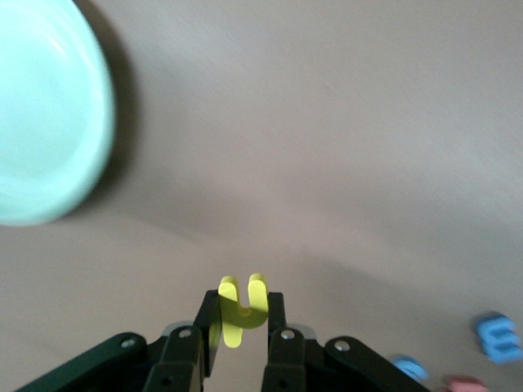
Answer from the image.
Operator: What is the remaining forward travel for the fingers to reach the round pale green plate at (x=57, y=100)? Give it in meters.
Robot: The forward distance from the fingertips along the tool axis to the round pale green plate at (x=57, y=100) is 0.093 meters.
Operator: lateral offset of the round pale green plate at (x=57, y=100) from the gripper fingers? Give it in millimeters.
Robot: The left-right offset of the round pale green plate at (x=57, y=100) with respect to the end effector is 151 millimeters left.
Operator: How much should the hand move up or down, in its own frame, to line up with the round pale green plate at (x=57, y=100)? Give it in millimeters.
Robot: For the arm to point straight at the round pale green plate at (x=57, y=100), its up/down shift in the end effector's frame is 132 millimeters up.
